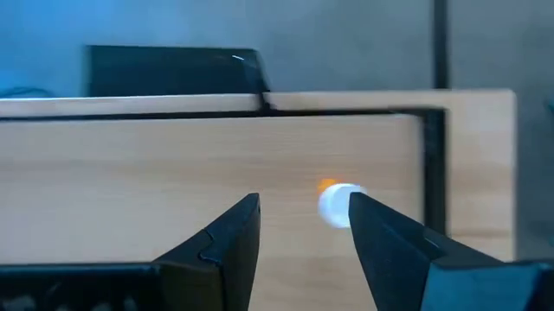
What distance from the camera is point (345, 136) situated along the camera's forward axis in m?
0.237

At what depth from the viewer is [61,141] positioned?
0.243 metres

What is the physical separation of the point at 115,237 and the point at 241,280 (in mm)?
221

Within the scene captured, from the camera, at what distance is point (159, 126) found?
0.241 metres

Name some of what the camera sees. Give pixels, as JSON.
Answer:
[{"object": "orange white-capped medicine bottle", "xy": [338, 206]}]

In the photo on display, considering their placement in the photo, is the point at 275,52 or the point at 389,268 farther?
the point at 275,52

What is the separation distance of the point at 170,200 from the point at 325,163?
138mm

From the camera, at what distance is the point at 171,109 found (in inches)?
9.54

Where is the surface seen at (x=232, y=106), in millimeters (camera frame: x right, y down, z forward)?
(-43, -42, 241)

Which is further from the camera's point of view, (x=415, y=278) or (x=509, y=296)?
(x=415, y=278)

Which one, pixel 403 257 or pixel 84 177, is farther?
pixel 84 177

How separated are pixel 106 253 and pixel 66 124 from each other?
118mm

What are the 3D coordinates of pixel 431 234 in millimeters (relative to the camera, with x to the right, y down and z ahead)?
(38, 20, 72)

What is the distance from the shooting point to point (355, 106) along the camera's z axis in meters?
0.239

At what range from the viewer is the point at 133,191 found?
0.242 m

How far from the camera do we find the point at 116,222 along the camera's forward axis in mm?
243

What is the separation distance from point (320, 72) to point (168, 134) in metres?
0.225

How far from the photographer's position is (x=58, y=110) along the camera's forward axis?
24.4 cm
